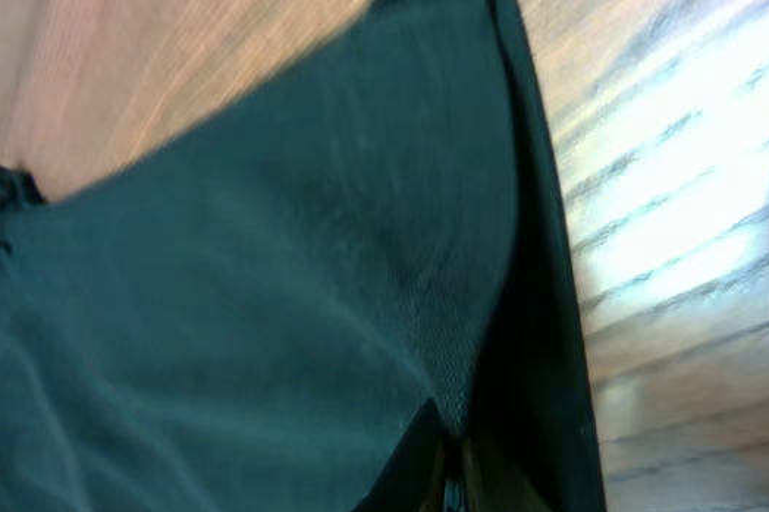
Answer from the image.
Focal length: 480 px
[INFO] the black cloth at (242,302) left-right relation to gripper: left
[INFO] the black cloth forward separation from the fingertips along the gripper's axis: 0.091 m
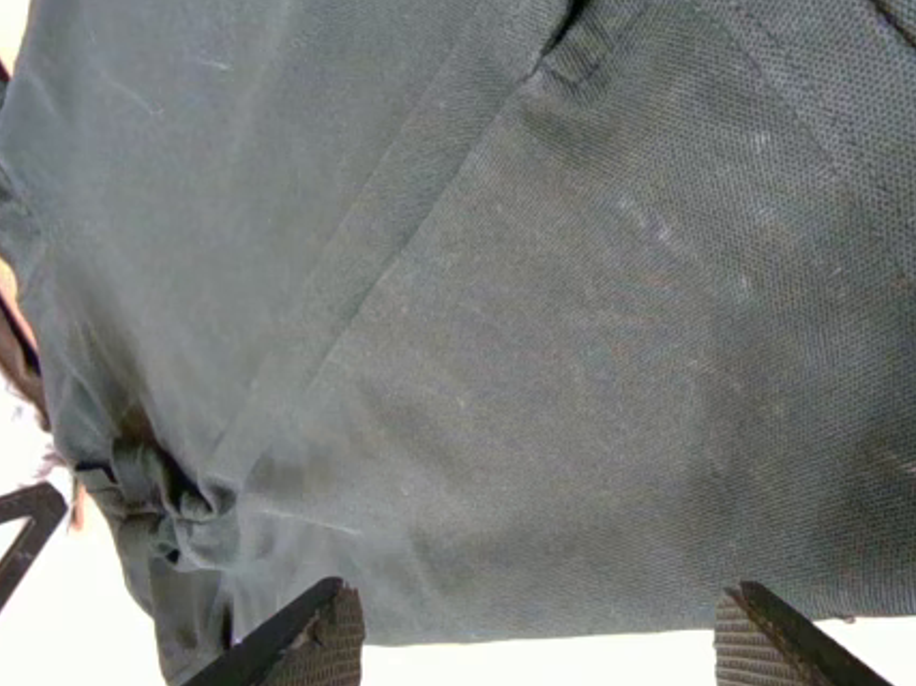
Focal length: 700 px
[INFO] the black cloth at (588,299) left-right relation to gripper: right
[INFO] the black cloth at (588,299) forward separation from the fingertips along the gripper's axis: 0.082 m
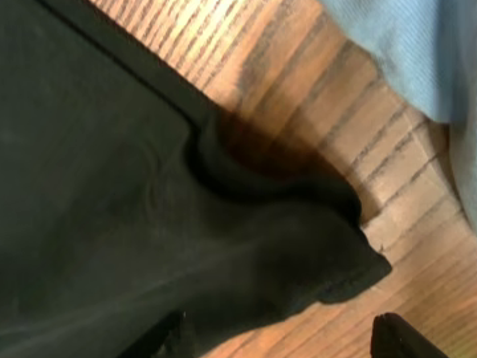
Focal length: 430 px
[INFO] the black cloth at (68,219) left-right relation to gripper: left
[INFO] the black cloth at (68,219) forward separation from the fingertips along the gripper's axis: 0.065 m
